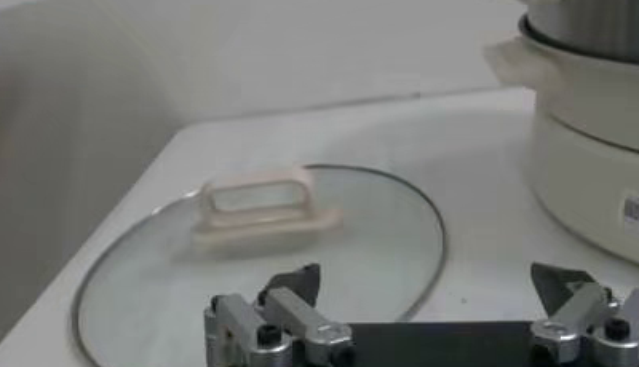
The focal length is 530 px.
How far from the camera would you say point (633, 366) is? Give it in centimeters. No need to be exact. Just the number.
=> 14
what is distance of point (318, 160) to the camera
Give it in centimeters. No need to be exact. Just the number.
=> 59
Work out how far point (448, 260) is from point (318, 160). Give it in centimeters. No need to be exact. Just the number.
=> 23
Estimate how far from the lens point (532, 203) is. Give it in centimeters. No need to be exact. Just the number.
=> 43
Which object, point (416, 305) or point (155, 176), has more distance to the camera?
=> point (155, 176)
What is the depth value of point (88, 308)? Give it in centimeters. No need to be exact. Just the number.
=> 42
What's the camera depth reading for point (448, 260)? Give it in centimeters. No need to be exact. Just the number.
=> 39
